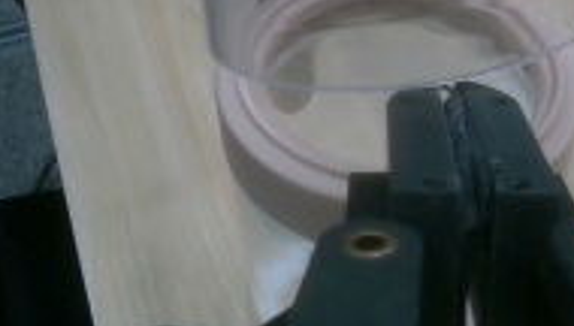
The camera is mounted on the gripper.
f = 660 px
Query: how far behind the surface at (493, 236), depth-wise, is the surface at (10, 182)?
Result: Depth difference is 38.5 in.
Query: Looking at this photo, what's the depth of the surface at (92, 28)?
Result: Close to 12.0 in.
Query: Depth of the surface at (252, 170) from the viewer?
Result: 5.0 in from the camera.
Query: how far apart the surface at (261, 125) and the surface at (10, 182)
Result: The distance is about 39.9 in.
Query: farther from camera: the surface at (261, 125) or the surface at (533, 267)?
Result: Farther: the surface at (261, 125)
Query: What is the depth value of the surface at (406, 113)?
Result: Roughly 3.7 in.
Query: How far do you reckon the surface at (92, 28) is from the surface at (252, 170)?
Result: Around 8.0 in.
